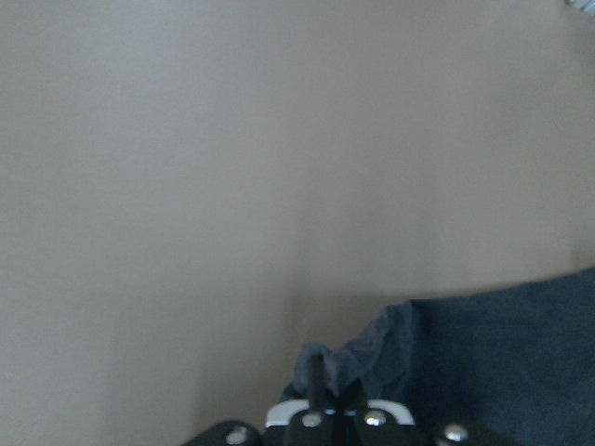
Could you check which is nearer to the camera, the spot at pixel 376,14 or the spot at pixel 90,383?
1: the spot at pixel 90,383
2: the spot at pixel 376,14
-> 1
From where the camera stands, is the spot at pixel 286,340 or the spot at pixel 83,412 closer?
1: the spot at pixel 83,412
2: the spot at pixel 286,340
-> 1
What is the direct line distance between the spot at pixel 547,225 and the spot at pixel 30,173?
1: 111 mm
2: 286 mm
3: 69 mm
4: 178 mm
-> 2
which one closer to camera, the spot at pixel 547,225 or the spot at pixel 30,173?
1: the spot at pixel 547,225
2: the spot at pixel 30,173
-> 2
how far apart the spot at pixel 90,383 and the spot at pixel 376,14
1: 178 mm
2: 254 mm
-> 2
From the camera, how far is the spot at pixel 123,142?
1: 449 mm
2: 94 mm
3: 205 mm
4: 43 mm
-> 3
